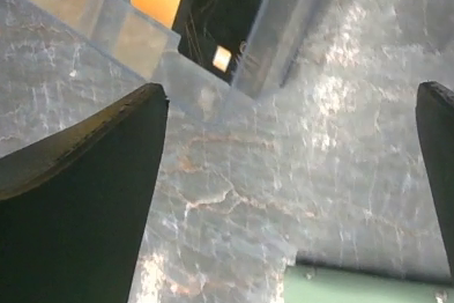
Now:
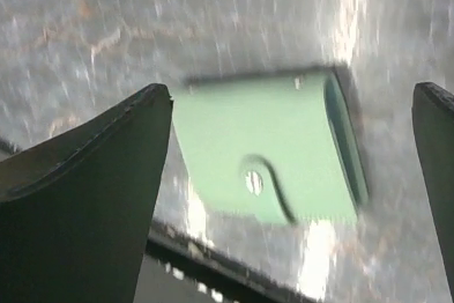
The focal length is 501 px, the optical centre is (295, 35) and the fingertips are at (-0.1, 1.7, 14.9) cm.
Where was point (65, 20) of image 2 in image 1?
[160, 168]
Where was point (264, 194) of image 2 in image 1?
out of view
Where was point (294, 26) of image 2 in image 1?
[435, 235]
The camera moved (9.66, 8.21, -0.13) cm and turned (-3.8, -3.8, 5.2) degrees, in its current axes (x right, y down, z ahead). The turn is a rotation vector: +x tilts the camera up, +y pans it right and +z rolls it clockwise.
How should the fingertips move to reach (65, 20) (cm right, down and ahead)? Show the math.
Same point in image 1: (160, 168)
Lens distortion: small
Corrected for the turn = (160, 168) rotated by (3.8, 3.8, -5.2) degrees = (208, 141)
Disparity in x = 208 - 65 = 143 px
Pixels from centre = 208 - 295 = -87 px
Depth = (focal length * move right - pixels from centre * move ahead) / disparity = (501 * 9.66 - (-87) * (-0.13)) / 143 = (4839.66 - 11.31) / 143 = 4828.35 / 143 = 33.8 cm
Right of the camera: about -15.7 cm
Down from the camera: about -1.0 cm
Offset = (right, down, depth) - fingertips = (-15.7, -1.0, 33.8) - (-0.1, 1.7, 14.9) = (-15.6, -2.7, 18.9) cm
Between the fingers? no
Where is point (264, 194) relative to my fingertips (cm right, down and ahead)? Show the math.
Same point in image 1: out of view, so can't triangulate
Depth by eye: about 26.9 cm
Right of the camera = (x - centre x) * depth / focal length = (264 - 295) * 26.9 / 501 = -1.7 cm
Down from the camera = (y - centre y) * depth / focal length = (194 - 35) * 26.9 / 501 = 8.5 cm
Offset = (right, down, depth) - fingertips = (-1.7, 8.5, 26.9) - (-0.1, 1.7, 14.9) = (-1.6, 6.8, 12.0) cm
Between the fingers? no
